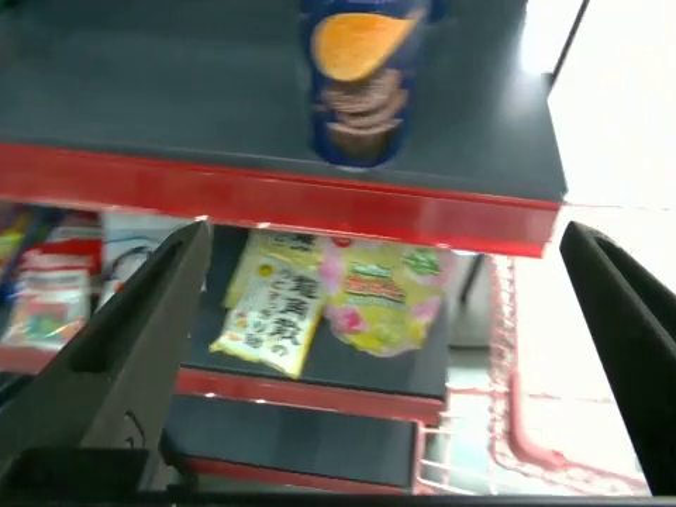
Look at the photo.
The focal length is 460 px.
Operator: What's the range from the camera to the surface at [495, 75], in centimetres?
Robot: 34.9 cm
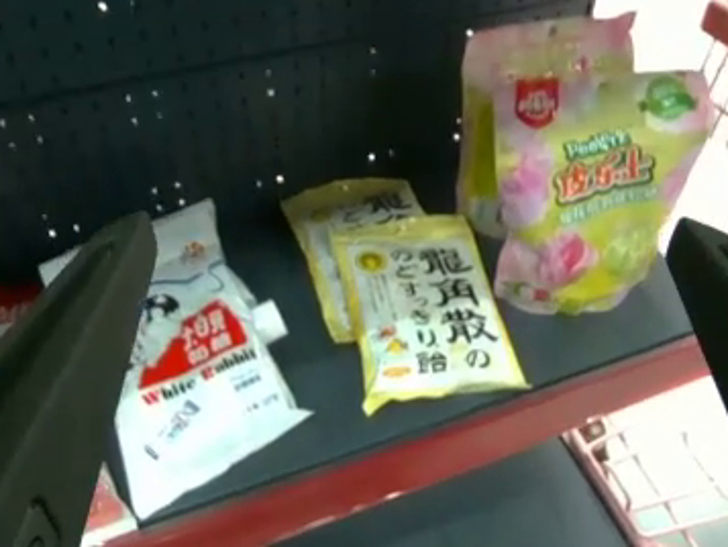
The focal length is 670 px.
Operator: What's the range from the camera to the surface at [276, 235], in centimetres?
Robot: 64.4 cm
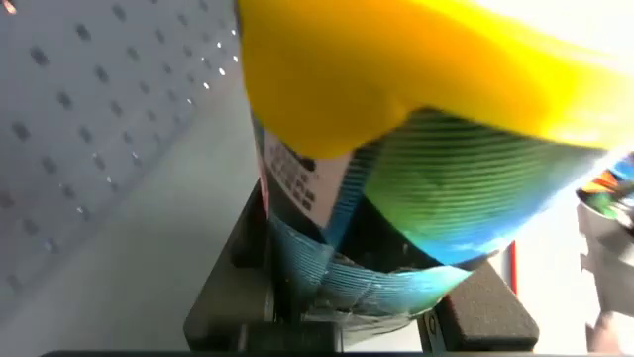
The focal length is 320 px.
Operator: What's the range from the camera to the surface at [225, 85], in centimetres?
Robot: 31.7 cm
